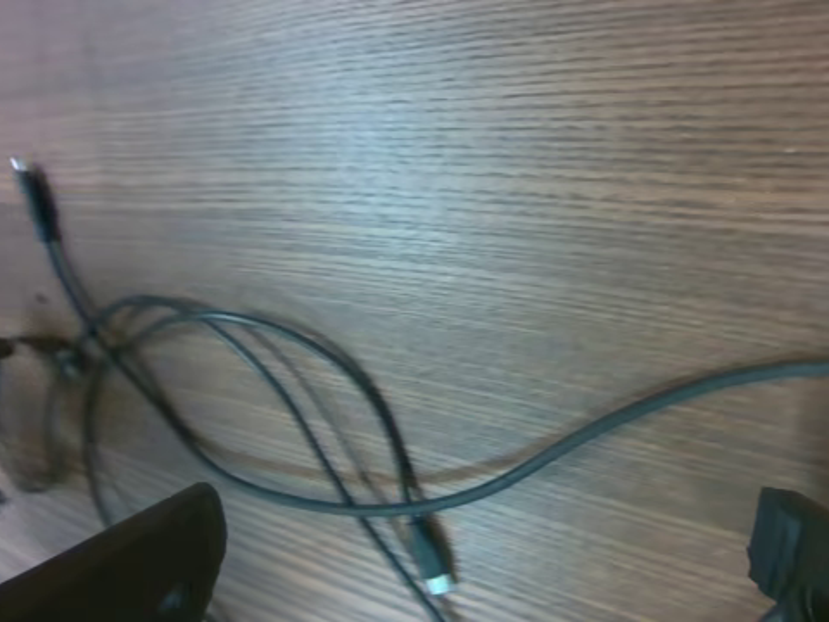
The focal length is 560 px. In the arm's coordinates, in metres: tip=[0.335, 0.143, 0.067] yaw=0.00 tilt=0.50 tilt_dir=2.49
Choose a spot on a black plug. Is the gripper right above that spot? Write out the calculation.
Black plug: pixel (430, 552)
Where the gripper would land: (603, 394)
Error right in the picture ≈ -0.060 m
Error up in the picture ≈ -0.065 m
Picture right, in the arm's axes = (cos(yaw), sin(yaw)) = (cos(0.00), sin(0.00)) = (1.000, 0.000)
Picture up, in the arm's axes = (-sin(yaw), cos(yaw)) = (0.000, 1.000)
Move = error right · picture right + error up · picture up = -0.060 · (1.000, 0.000) + (-0.065) · (0.000, 1.000) = (-0.060, -0.065) m
Goal = tip + move = (0.335, 0.143) + (-0.060, -0.065) = (0.275, 0.078) m
Distance to move = √((-0.060)² + (-0.065)²) = 0.088 m
Lined up (within 0.02 m)? 0.088 ≥ 0.02, so no
